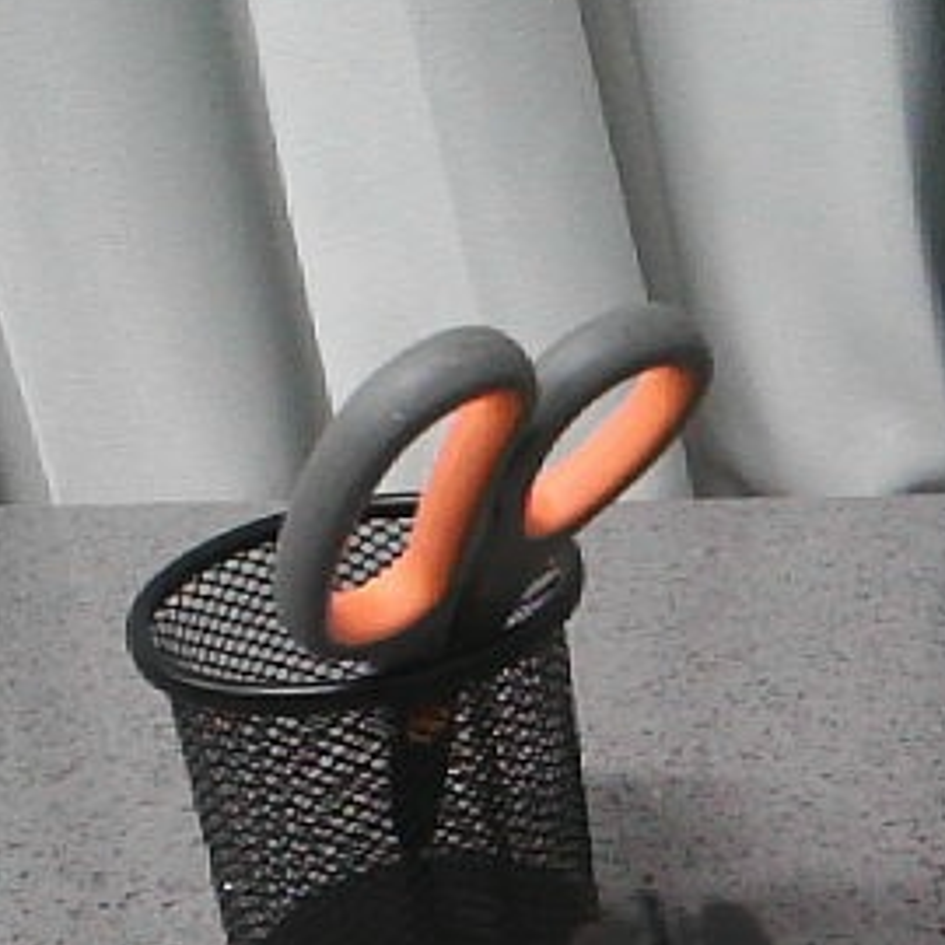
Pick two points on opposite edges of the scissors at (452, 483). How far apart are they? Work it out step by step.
Physical size ≈ 7.2 cm
Edges: (307, 645), (607, 312)
Size in the image = √((607 - 307)² + (645 - 312)²) = 448 px
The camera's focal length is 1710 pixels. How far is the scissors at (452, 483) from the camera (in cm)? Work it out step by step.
Distance = focal length × physical size / size in the image = 1710 × 7.2 / 448 = 27.5 cm
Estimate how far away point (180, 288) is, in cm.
62.4
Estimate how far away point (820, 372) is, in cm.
62.5
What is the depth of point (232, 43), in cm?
60.4
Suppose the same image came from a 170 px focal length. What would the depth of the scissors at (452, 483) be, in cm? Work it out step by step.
Distance = focal length × physical size / size in the image = 170 × 7.2 / 448 = 2.7 cm
